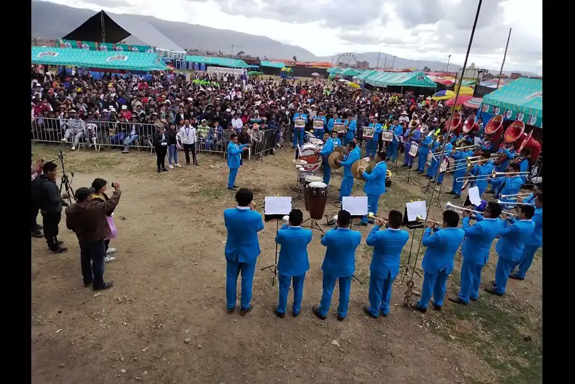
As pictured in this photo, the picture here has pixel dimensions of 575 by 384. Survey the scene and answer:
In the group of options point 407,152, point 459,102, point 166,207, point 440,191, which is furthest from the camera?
point 459,102

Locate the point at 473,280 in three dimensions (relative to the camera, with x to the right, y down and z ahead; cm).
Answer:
(344, 162, 662)

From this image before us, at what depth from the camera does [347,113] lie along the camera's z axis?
18.3 m

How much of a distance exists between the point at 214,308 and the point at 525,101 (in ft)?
57.3

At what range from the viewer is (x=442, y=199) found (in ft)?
40.1

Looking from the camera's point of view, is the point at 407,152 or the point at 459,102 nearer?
the point at 407,152

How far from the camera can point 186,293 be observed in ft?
21.0

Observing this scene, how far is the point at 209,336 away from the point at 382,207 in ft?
23.3

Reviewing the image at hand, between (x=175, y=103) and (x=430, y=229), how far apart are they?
17.1 metres

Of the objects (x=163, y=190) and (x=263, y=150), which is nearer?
(x=163, y=190)

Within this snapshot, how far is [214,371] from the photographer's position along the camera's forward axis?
4.82 meters

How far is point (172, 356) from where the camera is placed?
504 centimetres

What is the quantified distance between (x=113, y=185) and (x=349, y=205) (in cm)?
421

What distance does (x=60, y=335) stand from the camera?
17.3ft

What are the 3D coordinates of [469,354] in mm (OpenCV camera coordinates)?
(2771, 2479, 5453)

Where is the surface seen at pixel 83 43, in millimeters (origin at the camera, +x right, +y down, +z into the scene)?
(-18545, -13437, 32500)

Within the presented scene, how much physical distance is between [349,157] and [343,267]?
16.5 ft

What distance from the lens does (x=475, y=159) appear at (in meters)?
11.9

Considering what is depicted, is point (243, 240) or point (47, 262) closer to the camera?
point (243, 240)

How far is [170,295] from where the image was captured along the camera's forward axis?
6.32 meters

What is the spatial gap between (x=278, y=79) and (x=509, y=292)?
6002 cm

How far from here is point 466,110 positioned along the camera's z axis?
26.3 metres

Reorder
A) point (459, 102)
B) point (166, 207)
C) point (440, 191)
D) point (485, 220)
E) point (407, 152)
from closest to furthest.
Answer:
point (485, 220)
point (166, 207)
point (440, 191)
point (407, 152)
point (459, 102)
